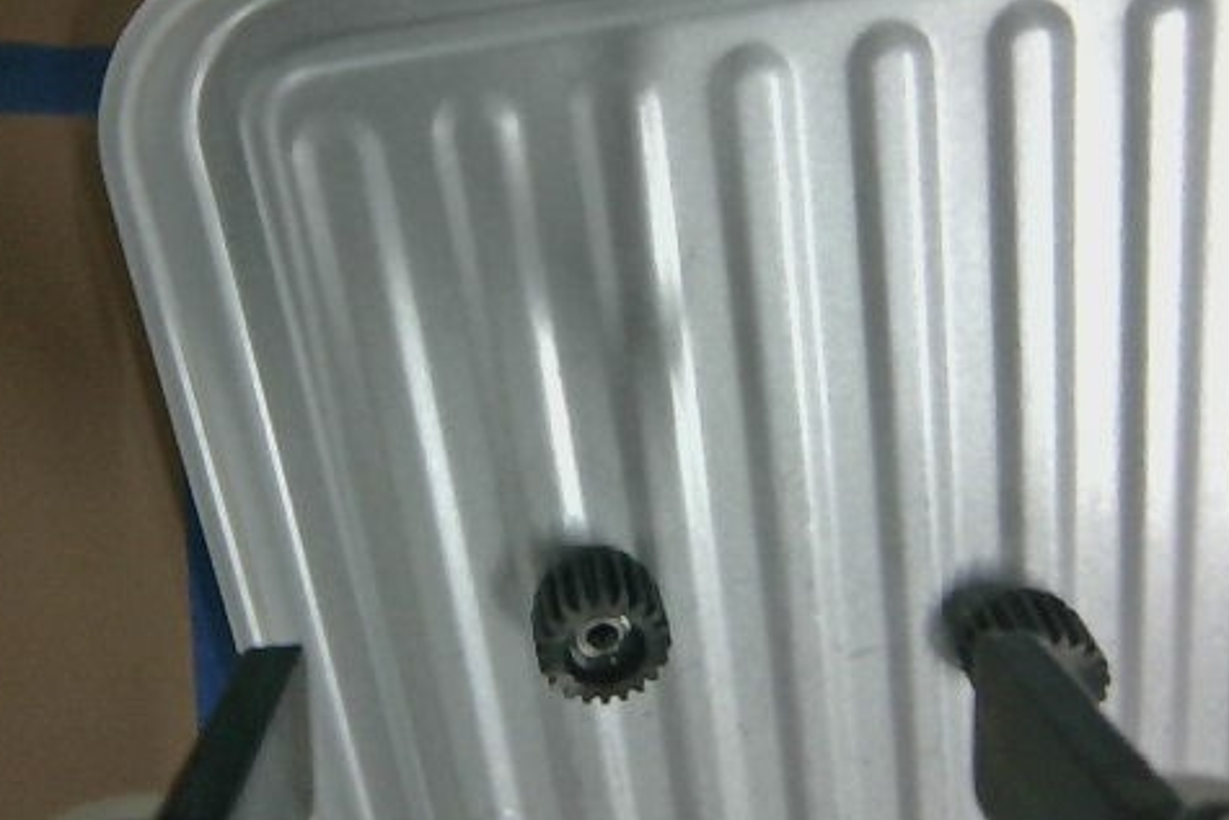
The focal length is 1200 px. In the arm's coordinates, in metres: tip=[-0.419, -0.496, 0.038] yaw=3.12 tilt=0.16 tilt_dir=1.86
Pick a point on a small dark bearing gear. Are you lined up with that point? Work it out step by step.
Small dark bearing gear: at (596, 616)
Where the gripper would land: (611, 559)
Offset right in the picture ≈ -0.003 m
Offset up in the picture ≈ -0.007 m
Picture right, in the arm's axes = (cos(yaw), sin(yaw)) = (cos(3.12), sin(3.12)) = (-1.000, 0.022)
Picture up, in the arm's axes = (-sin(yaw), cos(yaw)) = (-0.022, -1.000)
Move = offset right × picture right + offset up × picture up = -0.003 × (-1.000, 0.022) + (-0.007) × (-0.022, -1.000) = (0.003, 0.007) m
Goal = tip + move = (-0.419, -0.496) + (0.003, 0.007) = (-0.416, -0.489) m
Distance to move = √(0.003² + 0.007²) = 0.008 m
Lined up (within 0.02 m)? 0.008 < 0.02, so yes
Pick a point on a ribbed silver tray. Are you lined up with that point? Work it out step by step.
Ribbed silver tray: at (842, 228)
Where the gripper would land: (611, 559)
Offset right in the picture ≈ 0.035 m
Offset up in the picture ≈ 0.053 m
Picture right, in the arm's axes = (cos(yaw), sin(yaw)) = (cos(3.12), sin(3.12)) = (-1.000, 0.022)
Picture up, in the arm's axes = (-sin(yaw), cos(yaw)) = (-0.022, -1.000)
Move = offset right × picture right + offset up × picture up = 0.035 × (-1.000, 0.022) + 0.053 × (-0.022, -1.000) = (-0.036, -0.052) m
Goal = tip + move = (-0.419, -0.496) + (-0.036, -0.052) = (-0.455, -0.548) m
Distance to move = √((-0.036)² + (-0.052)²) = 0.063 m
Lined up (within 0.02 m)? 0.063 ≥ 0.02, so no
